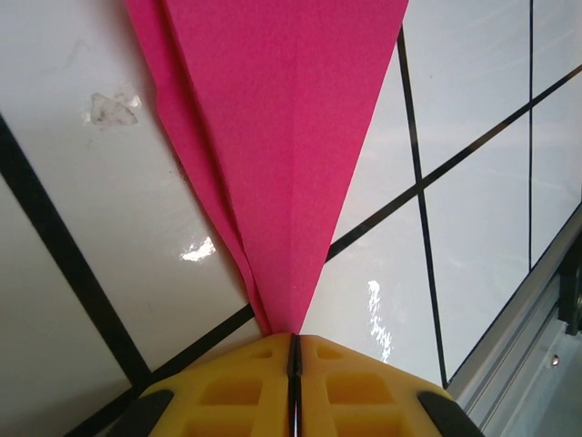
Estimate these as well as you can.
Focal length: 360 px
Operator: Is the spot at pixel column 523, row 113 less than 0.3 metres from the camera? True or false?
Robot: true
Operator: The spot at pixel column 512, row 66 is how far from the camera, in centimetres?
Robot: That's 15.4 centimetres.
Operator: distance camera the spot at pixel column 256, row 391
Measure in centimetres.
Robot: Maybe 7.2 centimetres.
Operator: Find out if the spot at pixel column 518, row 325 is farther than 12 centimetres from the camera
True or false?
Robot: true
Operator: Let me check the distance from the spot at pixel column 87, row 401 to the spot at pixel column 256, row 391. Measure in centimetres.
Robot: Around 3.1 centimetres.
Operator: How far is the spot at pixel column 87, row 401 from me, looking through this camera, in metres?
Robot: Around 0.065 metres.
